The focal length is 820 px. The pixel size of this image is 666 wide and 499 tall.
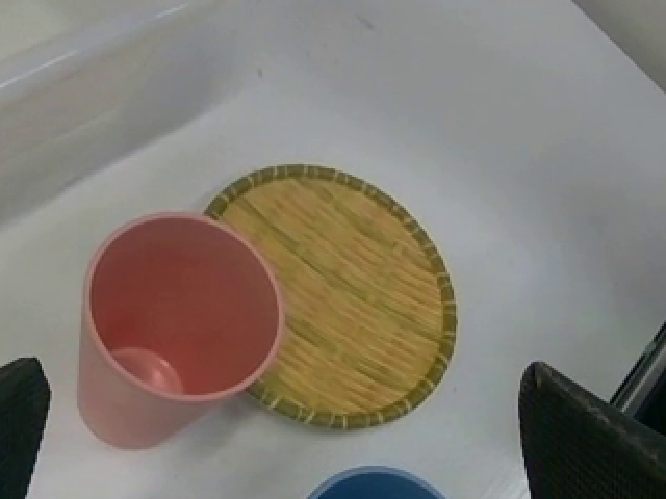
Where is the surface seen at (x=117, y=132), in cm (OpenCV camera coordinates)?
(-13.7, -7.5, 52.0)

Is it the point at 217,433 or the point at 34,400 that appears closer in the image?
the point at 34,400

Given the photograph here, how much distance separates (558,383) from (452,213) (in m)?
0.478

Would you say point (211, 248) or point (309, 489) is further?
point (309, 489)

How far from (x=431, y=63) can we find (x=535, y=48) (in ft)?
0.399

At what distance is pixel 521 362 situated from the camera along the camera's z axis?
1.835 feet

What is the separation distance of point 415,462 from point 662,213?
0.345m

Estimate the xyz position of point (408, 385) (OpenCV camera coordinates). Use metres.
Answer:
(0.046, 0.084, 0.499)

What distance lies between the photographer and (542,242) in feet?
2.041

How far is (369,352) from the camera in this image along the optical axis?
50.5 centimetres

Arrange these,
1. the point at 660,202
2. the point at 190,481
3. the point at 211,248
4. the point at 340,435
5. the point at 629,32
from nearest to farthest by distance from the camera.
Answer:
the point at 211,248 → the point at 190,481 → the point at 340,435 → the point at 660,202 → the point at 629,32

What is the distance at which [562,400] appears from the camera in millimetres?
122

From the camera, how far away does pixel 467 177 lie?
624 millimetres

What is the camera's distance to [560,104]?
710 mm

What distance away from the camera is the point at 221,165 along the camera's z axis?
0.540 m

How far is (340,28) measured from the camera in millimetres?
648

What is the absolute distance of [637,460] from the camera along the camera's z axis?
9.6 centimetres

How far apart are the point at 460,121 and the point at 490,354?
19.7cm

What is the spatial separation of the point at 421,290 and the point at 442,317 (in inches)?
0.88

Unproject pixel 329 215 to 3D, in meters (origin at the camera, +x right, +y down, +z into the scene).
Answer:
(-0.002, -0.022, 0.540)

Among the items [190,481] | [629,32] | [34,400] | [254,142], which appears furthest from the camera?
[629,32]

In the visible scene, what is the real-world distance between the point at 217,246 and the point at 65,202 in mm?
156

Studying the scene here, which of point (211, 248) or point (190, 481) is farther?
point (190, 481)
